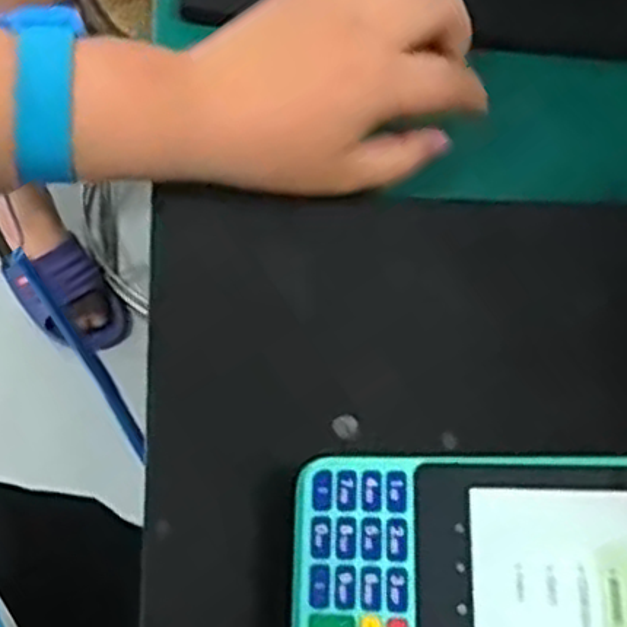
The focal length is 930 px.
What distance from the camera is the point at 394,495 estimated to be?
1.057ft

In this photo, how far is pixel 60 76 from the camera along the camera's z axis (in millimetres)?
344

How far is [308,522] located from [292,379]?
0.061 meters

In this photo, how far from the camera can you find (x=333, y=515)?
12.67 inches

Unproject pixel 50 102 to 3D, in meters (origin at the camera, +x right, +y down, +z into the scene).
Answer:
(-0.100, -0.080, 0.344)

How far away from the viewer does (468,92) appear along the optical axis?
1.263 feet

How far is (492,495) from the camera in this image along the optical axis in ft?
1.055

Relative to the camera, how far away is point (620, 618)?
0.301 metres

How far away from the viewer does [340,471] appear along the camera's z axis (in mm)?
327

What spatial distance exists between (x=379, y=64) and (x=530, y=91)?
11.8 centimetres

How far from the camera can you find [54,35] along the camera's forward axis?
0.345 meters

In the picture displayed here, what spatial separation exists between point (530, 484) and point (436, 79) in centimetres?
16.0

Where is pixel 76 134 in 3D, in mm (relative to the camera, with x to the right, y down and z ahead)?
(-89, -67, 341)

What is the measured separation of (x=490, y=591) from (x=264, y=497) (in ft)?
0.283

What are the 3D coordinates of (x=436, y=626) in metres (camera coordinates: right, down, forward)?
(0.039, 0.100, 0.307)

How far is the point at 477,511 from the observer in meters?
0.319
